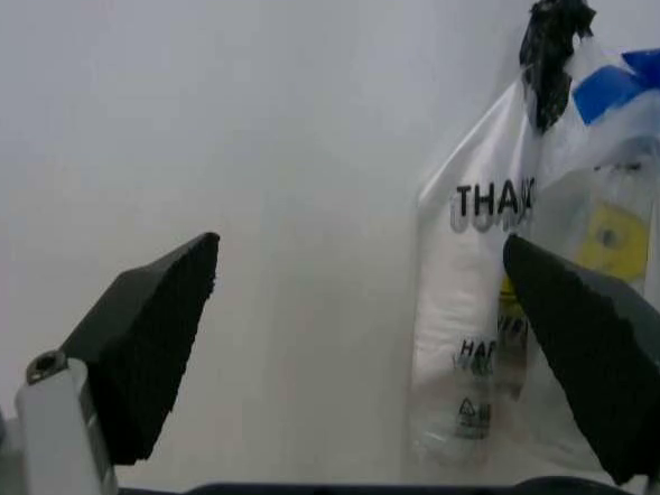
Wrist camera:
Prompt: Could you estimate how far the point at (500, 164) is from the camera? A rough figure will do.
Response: approximately 45 cm

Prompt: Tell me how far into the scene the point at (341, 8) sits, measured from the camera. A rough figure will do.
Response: approximately 46 cm

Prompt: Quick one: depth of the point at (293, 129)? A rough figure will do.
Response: approximately 48 cm

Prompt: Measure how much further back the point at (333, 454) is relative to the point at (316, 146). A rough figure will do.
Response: approximately 7 cm

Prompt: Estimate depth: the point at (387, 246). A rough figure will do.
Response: approximately 51 cm

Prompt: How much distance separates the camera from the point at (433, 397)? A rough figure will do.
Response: approximately 47 cm

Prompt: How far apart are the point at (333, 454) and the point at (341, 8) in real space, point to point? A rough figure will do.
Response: approximately 48 cm

